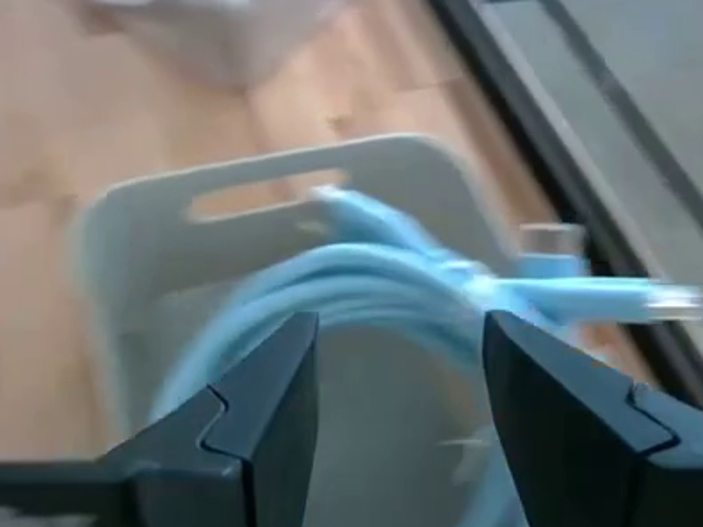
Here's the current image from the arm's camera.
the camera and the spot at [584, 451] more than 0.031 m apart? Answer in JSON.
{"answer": true}
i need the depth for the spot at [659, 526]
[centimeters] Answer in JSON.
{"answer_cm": 6.1}
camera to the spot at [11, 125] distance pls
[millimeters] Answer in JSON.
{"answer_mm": 277}
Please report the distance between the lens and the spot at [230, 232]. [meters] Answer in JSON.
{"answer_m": 0.225}
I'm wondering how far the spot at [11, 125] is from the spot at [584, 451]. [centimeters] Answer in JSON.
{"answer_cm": 29.3}
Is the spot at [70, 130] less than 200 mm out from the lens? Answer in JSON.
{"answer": false}
